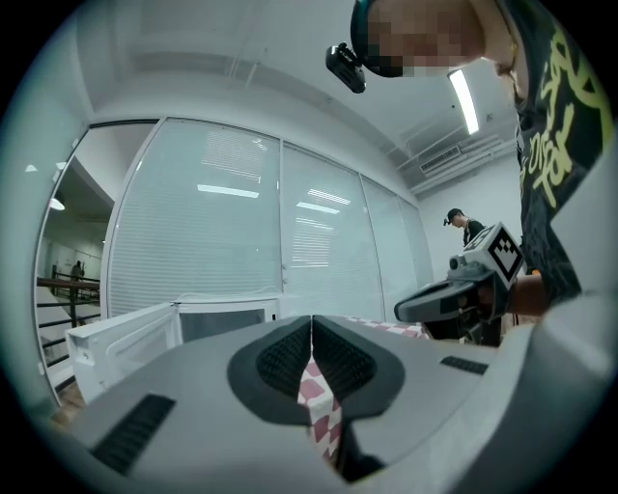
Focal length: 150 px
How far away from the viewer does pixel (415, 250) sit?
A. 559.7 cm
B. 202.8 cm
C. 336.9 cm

B

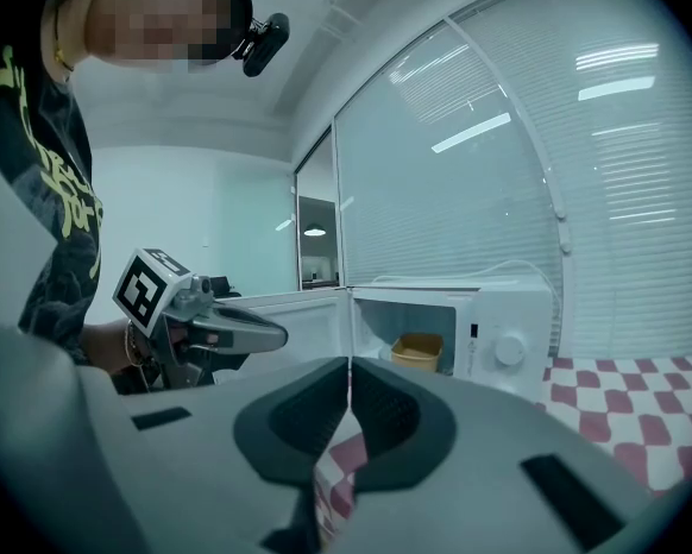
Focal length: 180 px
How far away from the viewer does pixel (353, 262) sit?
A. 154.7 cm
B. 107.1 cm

B

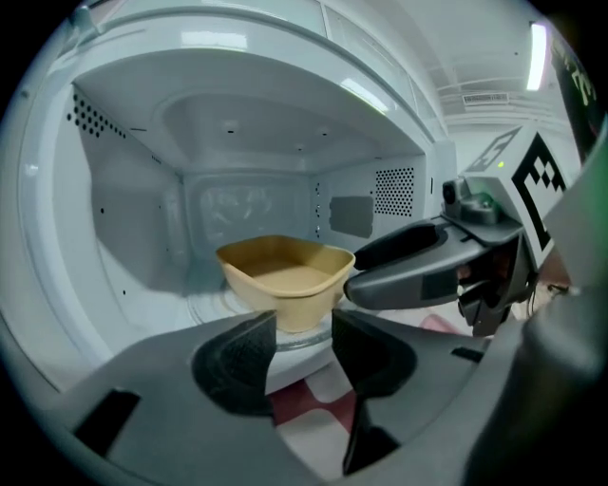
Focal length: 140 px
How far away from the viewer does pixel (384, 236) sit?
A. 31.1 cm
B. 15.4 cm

B

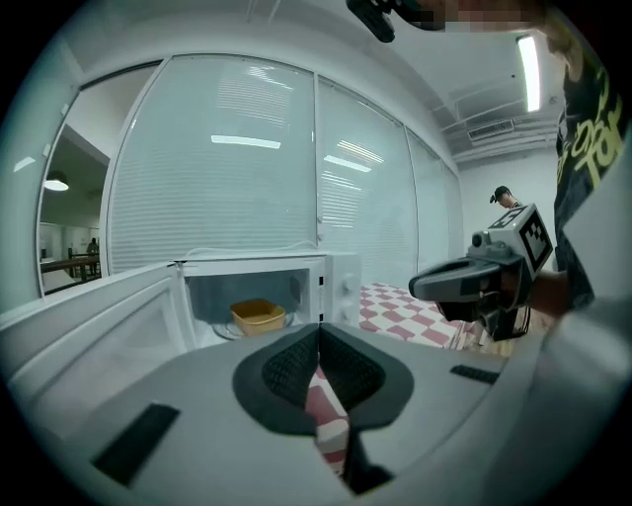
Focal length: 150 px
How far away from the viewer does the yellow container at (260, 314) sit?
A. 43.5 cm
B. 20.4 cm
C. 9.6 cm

A

